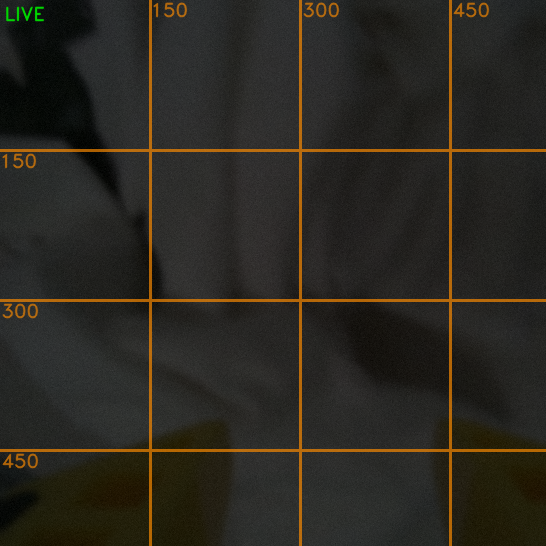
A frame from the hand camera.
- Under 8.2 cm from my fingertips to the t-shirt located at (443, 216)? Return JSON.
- {"result": false}
